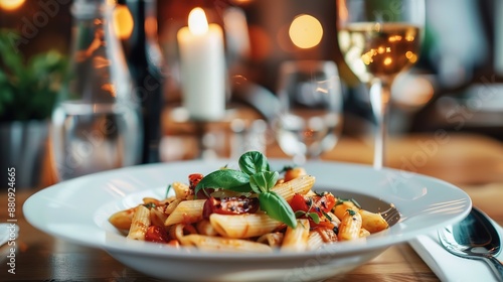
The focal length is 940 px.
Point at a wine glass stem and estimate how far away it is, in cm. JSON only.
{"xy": [380, 118], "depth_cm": 82.1}
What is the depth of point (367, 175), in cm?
72.3
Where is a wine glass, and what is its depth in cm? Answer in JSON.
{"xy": [308, 109], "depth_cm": 91.6}
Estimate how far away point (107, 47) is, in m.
0.842
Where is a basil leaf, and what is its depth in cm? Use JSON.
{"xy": [225, 181], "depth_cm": 61.0}
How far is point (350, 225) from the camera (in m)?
0.619
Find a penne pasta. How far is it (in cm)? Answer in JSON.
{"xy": [247, 213], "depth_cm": 61.5}
